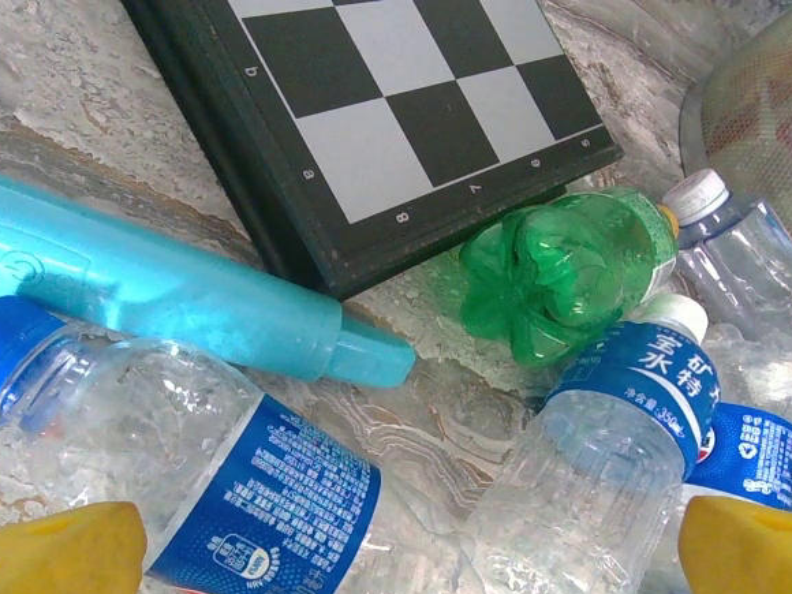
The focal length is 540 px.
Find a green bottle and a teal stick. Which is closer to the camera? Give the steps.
Green bottle: at (559, 272), depth ~ 18.8 cm
Teal stick: at (163, 288), depth ~ 15.7 cm
Compare the depths: 15.7 < 18.8
Closer: teal stick
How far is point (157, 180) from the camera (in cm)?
19.6
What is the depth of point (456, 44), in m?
0.229
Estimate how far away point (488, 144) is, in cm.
22.3
